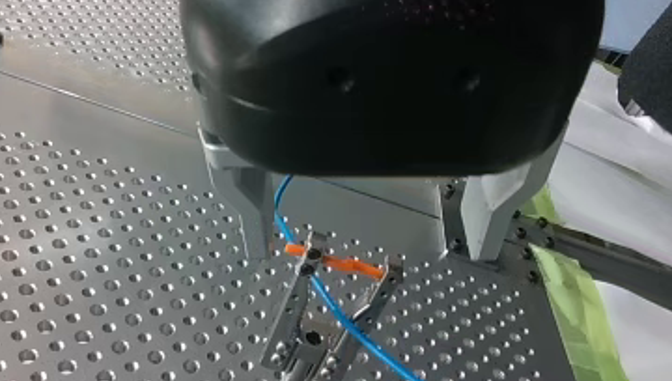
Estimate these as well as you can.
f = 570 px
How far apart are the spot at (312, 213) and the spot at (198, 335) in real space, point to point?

I'd say 154 mm.

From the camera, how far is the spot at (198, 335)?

That's 332 mm.

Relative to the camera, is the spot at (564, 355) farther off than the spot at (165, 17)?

nope

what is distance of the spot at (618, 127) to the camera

Roughly 906 mm.

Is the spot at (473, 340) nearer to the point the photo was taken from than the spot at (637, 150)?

yep

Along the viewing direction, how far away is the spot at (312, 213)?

Looks like 455 mm.

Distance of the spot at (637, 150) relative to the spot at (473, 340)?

Somewhere around 575 mm.

